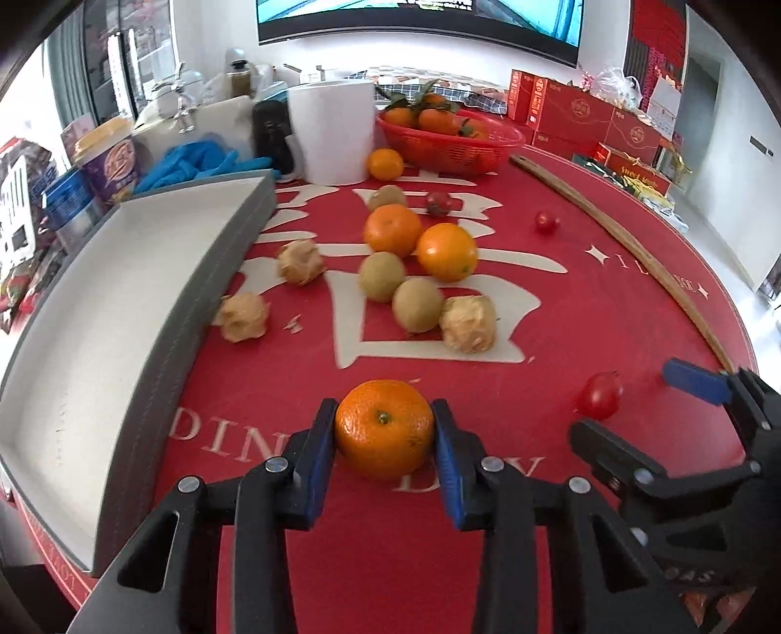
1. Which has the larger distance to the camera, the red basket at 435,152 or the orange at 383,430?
the red basket
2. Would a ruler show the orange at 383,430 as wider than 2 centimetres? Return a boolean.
true
